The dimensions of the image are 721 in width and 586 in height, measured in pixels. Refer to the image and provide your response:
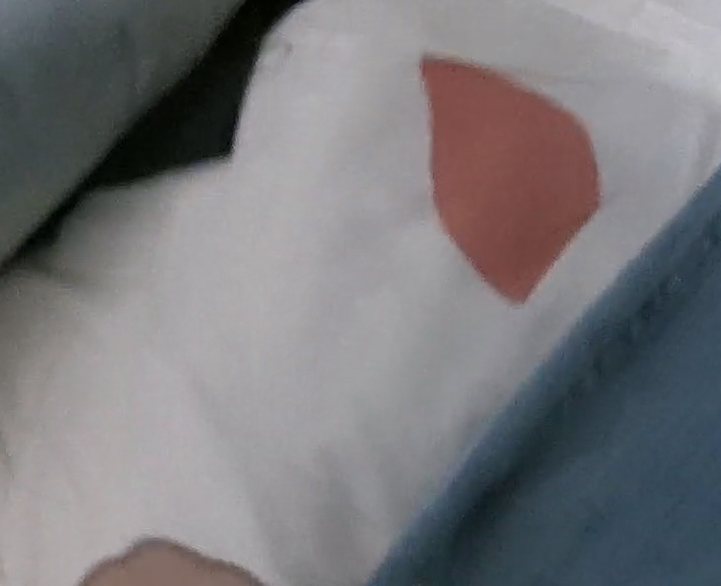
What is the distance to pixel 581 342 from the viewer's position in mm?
153

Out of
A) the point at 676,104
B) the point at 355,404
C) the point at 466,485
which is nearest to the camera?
the point at 466,485

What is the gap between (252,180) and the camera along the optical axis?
0.205 meters

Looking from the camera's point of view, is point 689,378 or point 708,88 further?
point 708,88

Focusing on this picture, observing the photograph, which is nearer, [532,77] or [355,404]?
[355,404]

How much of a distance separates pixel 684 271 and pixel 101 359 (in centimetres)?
16.6

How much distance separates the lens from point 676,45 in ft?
0.778

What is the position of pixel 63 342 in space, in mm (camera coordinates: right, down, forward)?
(-95, 13, 220)

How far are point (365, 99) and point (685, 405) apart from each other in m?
0.124

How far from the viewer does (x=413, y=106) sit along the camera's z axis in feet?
0.691

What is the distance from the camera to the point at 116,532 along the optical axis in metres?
0.194

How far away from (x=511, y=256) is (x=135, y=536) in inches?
5.15

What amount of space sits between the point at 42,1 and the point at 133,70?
3.8 cm

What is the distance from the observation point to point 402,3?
9.21 inches

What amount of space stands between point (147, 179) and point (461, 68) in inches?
4.05

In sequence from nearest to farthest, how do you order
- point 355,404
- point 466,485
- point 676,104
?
point 466,485
point 355,404
point 676,104

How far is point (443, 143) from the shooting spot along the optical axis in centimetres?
20.4

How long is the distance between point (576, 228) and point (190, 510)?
0.431 ft

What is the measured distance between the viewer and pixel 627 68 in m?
0.223

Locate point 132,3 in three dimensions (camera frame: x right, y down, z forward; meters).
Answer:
(-0.071, -0.097, 0.214)

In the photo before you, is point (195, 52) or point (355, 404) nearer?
point (355, 404)

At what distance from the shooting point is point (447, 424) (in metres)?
0.183

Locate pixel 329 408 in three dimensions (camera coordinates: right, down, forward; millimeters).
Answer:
(-8, 29, 183)
